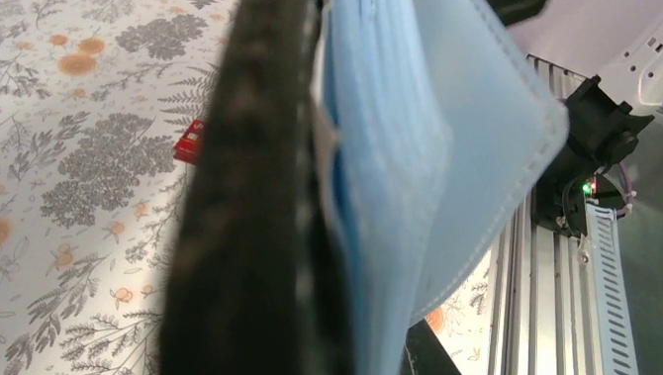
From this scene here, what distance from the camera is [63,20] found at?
57.4cm

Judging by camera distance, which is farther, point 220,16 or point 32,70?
point 220,16

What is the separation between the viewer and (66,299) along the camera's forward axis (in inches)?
14.35

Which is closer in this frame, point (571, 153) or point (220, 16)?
point (571, 153)

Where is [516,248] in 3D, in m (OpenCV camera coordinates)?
(0.217, 0.072, 0.491)

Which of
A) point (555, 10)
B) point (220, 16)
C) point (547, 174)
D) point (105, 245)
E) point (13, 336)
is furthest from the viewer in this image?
point (555, 10)

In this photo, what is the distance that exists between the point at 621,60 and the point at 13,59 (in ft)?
2.263

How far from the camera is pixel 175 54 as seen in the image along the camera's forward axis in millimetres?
578

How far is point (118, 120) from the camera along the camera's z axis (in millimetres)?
489

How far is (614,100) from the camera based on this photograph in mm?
446

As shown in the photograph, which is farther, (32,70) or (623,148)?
(32,70)

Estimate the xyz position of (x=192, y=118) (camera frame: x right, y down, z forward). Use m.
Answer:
(-0.164, -0.082, 0.515)

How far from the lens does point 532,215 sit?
20.62 inches

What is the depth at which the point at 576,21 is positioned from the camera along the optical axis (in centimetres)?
71.1

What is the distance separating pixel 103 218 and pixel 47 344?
117mm

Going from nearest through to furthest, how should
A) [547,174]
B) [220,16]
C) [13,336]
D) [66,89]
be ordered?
1. [13,336]
2. [66,89]
3. [547,174]
4. [220,16]

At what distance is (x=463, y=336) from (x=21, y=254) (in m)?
0.402

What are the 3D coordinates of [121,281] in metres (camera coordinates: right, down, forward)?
(-0.180, 0.081, 0.382)

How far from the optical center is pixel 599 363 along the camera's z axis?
416 mm

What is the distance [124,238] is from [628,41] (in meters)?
0.830

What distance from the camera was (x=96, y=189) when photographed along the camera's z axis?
0.432 meters

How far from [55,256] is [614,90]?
0.575 m

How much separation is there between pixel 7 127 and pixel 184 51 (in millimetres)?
223
